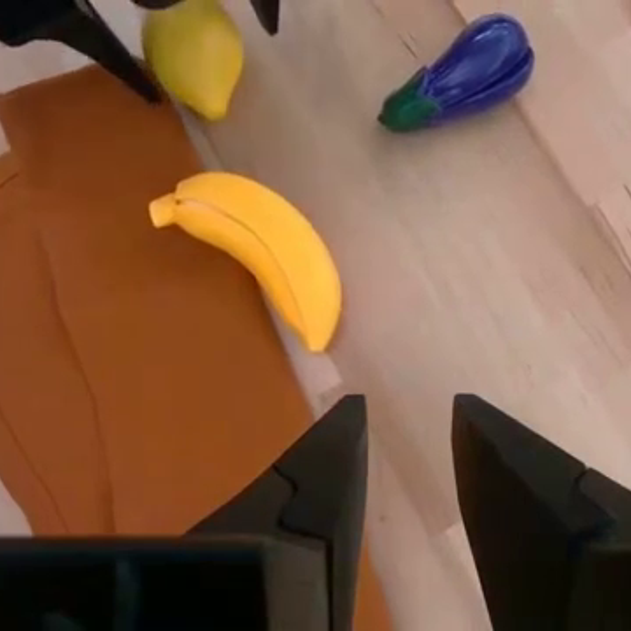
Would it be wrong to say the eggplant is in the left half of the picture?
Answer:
yes
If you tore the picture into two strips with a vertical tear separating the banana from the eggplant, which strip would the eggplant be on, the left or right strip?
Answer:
right
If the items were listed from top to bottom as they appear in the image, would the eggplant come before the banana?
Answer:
yes
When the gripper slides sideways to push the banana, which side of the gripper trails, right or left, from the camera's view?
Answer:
right
